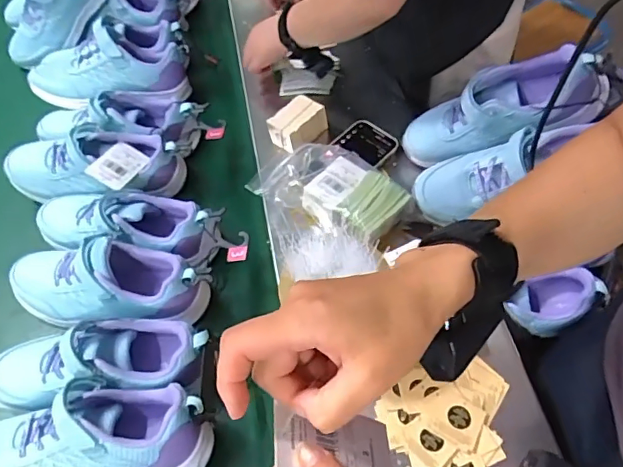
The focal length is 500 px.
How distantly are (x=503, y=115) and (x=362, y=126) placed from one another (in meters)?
0.212

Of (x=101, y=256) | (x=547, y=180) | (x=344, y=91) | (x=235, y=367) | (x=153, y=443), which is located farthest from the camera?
(x=344, y=91)

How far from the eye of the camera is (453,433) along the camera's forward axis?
1.582ft

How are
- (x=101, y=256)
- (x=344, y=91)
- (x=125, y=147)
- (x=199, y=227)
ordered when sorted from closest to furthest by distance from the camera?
(x=101, y=256) → (x=199, y=227) → (x=125, y=147) → (x=344, y=91)

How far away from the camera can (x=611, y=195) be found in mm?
319

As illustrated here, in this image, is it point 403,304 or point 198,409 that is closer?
point 403,304

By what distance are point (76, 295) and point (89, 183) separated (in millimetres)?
186

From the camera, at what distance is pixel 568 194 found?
12.41 inches

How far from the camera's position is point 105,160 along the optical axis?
67.5cm

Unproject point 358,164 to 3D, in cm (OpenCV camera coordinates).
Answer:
(6.2, -9.1, 66.7)

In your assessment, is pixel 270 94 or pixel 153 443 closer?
pixel 153 443

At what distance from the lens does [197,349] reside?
516mm

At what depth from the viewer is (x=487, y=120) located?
582 mm

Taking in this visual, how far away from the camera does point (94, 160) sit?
0.673 m

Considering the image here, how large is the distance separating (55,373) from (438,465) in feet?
1.294

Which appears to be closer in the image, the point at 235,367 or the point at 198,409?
the point at 235,367

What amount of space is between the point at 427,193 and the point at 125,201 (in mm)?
378

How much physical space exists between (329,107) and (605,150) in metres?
0.500

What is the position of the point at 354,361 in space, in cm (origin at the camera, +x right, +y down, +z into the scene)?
(2.1, 6.2, 24.2)

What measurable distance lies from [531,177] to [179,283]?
1.245 ft

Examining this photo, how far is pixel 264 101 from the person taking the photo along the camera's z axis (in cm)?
83.2

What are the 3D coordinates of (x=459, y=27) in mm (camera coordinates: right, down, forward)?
(196, -271, 674)

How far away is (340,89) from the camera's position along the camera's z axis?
0.787 meters
